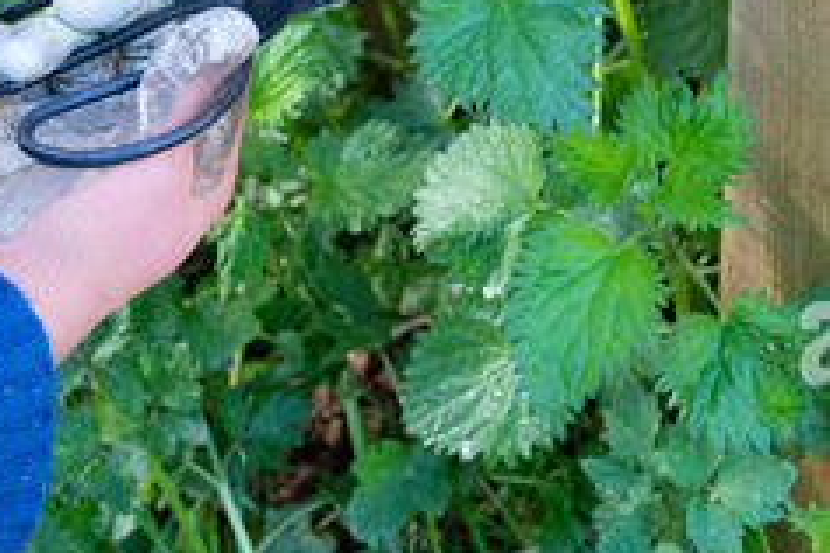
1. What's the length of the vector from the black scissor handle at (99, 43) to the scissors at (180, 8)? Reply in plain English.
approx 0.032 m
